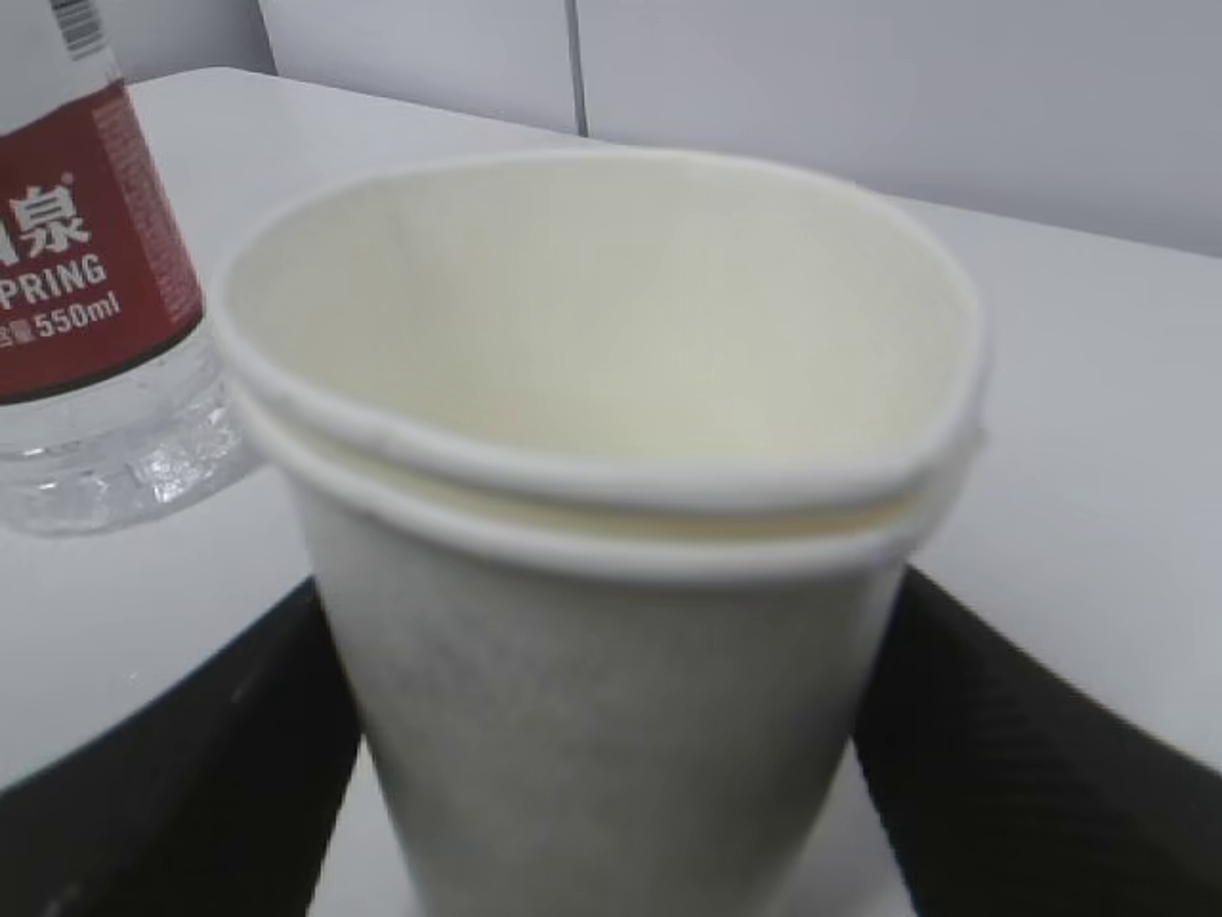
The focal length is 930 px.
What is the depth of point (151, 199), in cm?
20.3
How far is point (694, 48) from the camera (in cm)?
40.1
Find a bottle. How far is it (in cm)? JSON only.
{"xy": [121, 434], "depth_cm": 20.7}
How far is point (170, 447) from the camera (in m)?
0.215
